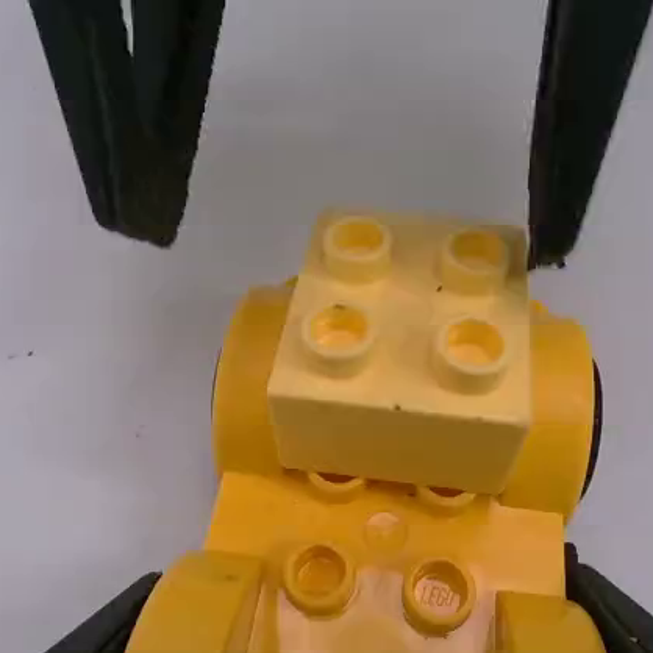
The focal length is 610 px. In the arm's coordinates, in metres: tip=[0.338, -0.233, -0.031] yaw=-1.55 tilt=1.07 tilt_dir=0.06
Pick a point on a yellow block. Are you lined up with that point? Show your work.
Yellow block: pixel (399, 383)
Going straight down, the gripper lands at: (364, 602)
Gap right in the picture ≈ 0.007 m
Gap up in the picture ≈ 0.017 m
Picture right, in the arm's axes = (cos(yaw), sin(yaw)) = (cos(-1.55), sin(-1.55)) = (0.021, -1.000)
Picture up, in the arm's axes = (-sin(yaw), cos(yaw)) = (1.000, 0.021)
Move = gap right × picture right + gap up × picture up = 0.007 × (0.021, -1.000) + 0.017 × (1.000, 0.021) = (0.017, -0.007) m
Goal = tip + move = (0.338, -0.233) + (0.017, -0.007) = (0.355, -0.240) m
Distance to move = √(0.017² + (-0.007)²) = 0.018 m
Lined up (within 0.02 m)? 0.018 < 0.02, so yes
